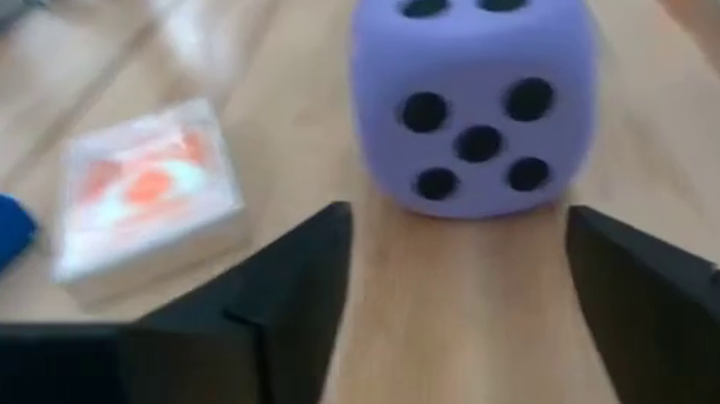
sideways move to the purple die: Right 9 mm
vertical TCP jog to the purple die in wrist frame: Up 14 mm
the purple die forward offset from the gripper tips along the tool axis: 56 mm
